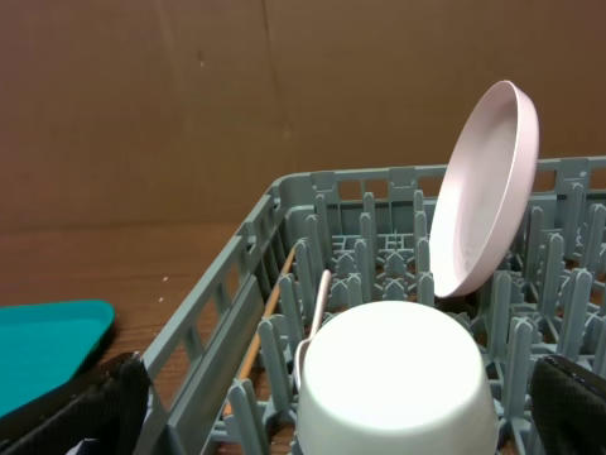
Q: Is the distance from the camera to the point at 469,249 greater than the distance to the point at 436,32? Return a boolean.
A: false
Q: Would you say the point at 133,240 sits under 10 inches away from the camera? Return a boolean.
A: false
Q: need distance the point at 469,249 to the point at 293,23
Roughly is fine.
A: Just about 15 inches.
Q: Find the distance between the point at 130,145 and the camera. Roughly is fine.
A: Estimated at 26 inches.
